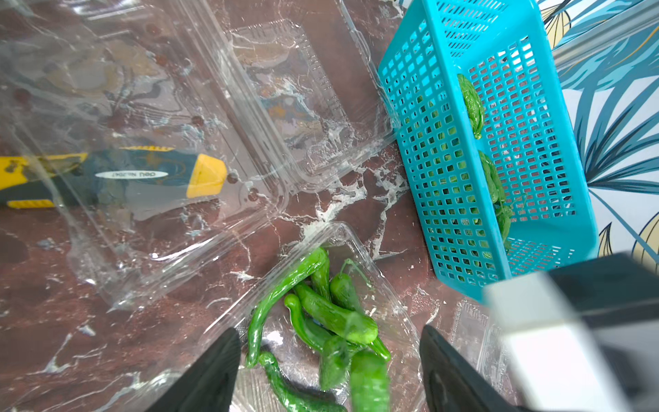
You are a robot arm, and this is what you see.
Which direction and how far sideways to align the fingertips with the container @ column 484, row 39 in centimetres?
Right 23.0 cm

Distance from the end of the fingers to the pepper @ column 314, row 261, please. (Unit: centimetres)
11.6 cm

How far past the fingertips, in the pointing direction, is the container @ column 484, row 39 in centimetres?
34.5 cm

